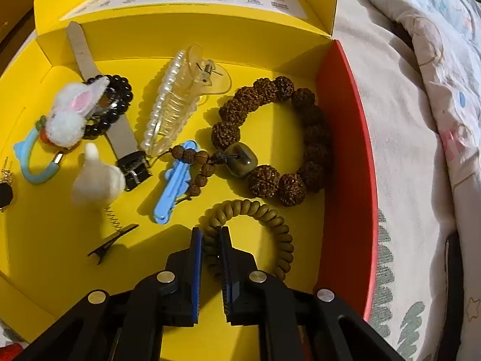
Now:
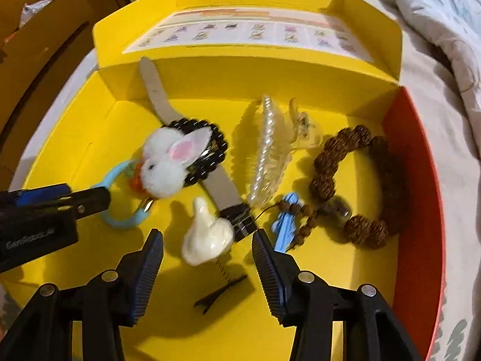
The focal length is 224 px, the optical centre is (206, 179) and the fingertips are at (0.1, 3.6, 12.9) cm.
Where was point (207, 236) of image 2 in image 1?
[90, 179]
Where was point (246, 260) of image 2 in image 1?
[140, 210]
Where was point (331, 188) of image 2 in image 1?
[232, 135]
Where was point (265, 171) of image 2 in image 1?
[162, 119]
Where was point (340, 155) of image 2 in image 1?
[251, 103]
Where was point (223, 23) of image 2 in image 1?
out of view
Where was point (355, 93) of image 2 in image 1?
[281, 47]
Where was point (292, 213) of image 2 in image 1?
[186, 161]
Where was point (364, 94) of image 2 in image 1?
[291, 48]
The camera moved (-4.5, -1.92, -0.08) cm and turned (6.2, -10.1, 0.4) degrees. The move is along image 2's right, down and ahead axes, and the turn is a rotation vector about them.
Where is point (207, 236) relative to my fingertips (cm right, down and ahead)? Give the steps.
Same point in image 1: (90, 179)
Lens distortion: too large to triangulate
Depth by eye ≈ 12.5 cm
Right of the camera = (x - centre x) * depth / focal length = (207 - 206) * 12.5 / 224 = 0.1 cm
Down from the camera = (y - centre y) * depth / focal length = (236 - 179) * 12.5 / 224 = 3.2 cm
From the fingertips = (right, down, depth) - fingertips = (0.1, 3.2, 12.5) - (0.1, 3.6, 12.9) = (0.0, -0.4, -0.4) cm
Between the fingers? yes
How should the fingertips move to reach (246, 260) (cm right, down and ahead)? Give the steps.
Same point in image 1: (140, 210)
Lens distortion: too large to triangulate
Depth by eye ≈ 14.2 cm
Right of the camera ≈ 2.7 cm
Down from the camera ≈ 5.5 cm
From the fingertips = (right, down, depth) - fingertips = (2.7, 5.5, 14.2) - (0.1, 3.6, 12.9) = (2.6, 1.9, 1.3) cm
Between the fingers? no
